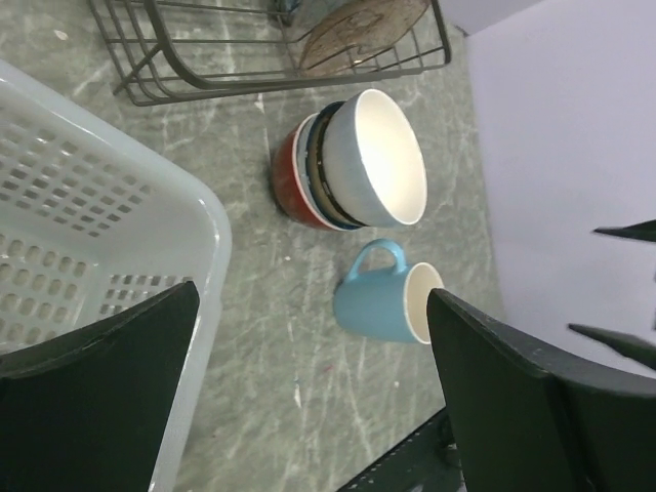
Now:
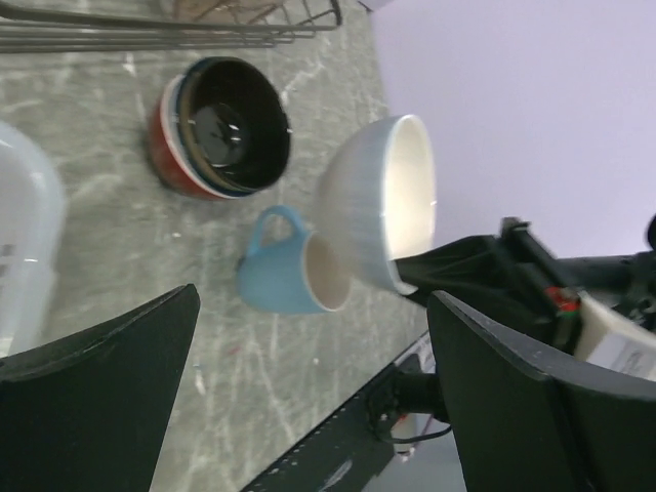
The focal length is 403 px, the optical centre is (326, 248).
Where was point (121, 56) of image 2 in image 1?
[254, 96]
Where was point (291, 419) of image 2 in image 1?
[371, 438]
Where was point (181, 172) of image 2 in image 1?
[302, 203]
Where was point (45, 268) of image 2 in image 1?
[216, 299]
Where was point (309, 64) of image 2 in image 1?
[407, 92]
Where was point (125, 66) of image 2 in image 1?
[256, 104]
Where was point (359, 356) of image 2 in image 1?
[435, 382]
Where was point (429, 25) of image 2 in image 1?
[529, 51]
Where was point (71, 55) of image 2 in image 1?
[218, 99]
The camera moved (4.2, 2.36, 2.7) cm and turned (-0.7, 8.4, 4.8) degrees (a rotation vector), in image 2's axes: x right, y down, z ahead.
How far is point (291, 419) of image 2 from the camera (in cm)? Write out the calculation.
Same point in image 1: (371, 438)
Lens distortion: small
Without the rotation = (371, 438) rotated by (0.7, -8.4, -4.8) degrees = (327, 429)
Disparity in x = 327 - 291 = 36 px
Pixels from centre = 327 - 326 = 1 px
Depth = (focal length · move right - pixels from centre · move ahead) / disparity = (403 · 4.2 - 1 · 2.7) / 36 = (1692.6 - 2.7) / 36 = 1689.9 / 36 = 46.9 cm
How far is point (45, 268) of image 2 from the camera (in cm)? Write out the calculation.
Same point in image 1: (216, 299)
Lens distortion: small
Without the rotation = (216, 299) rotated by (0.7, -8.4, -4.8) degrees = (155, 309)
Disparity in x = 155 - 45 = 110 px
Pixels from centre = 155 - 326 = -171 px
Depth = (focal length · move right - pixels from centre · move ahead) / disparity = (403 · 4.2 - (-171) · 2.7) / 110 = (1692.6 - (-461.7)) / 110 = 2154.3 / 110 = 19.6 cm
